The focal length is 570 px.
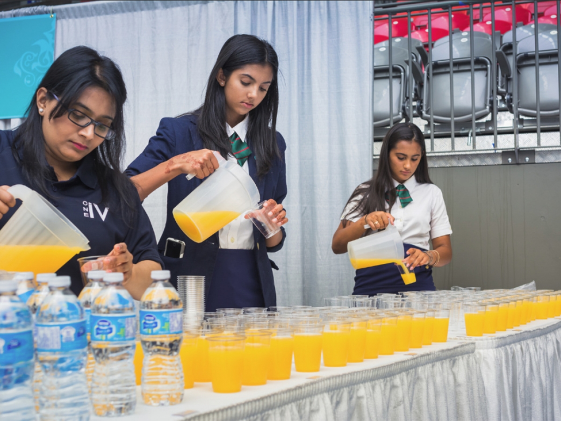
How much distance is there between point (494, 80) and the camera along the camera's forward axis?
4072mm

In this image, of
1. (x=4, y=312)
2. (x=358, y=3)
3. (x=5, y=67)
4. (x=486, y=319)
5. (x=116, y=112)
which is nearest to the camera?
(x=4, y=312)

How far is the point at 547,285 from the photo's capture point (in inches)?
148

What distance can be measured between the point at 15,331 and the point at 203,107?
4.68 feet

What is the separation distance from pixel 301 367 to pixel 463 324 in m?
1.07

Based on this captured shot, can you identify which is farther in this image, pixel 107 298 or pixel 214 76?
pixel 214 76

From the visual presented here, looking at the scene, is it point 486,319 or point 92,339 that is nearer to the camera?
point 92,339

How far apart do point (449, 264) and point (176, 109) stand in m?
2.25

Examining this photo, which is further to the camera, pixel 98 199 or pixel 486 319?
pixel 486 319

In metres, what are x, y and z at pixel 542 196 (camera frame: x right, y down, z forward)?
(1.75, -0.10, 3.79)

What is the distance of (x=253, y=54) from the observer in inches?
79.7

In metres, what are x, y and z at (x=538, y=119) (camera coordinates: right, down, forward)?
(1.86, -0.66, 4.08)

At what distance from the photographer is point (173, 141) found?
6.85 ft

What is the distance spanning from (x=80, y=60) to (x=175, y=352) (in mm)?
843

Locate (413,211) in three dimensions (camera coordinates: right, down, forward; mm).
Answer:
(664, 3, 2836)

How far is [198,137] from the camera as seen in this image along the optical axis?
2.11m

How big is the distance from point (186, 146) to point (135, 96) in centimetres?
232

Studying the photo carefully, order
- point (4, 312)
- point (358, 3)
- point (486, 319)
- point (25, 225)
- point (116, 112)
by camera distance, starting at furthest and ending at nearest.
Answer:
point (358, 3) → point (486, 319) → point (116, 112) → point (25, 225) → point (4, 312)

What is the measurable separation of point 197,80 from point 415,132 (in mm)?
1849

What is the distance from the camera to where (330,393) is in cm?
126

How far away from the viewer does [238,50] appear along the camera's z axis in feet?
6.66

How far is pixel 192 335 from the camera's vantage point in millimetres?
1222

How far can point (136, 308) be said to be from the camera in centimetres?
135
